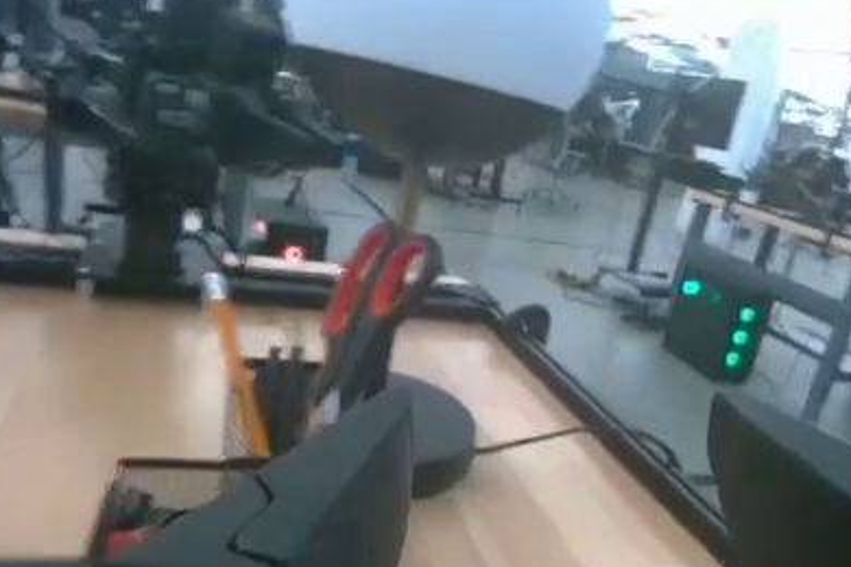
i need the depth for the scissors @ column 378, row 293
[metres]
0.347 metres
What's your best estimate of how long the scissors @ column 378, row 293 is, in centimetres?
9.8 centimetres
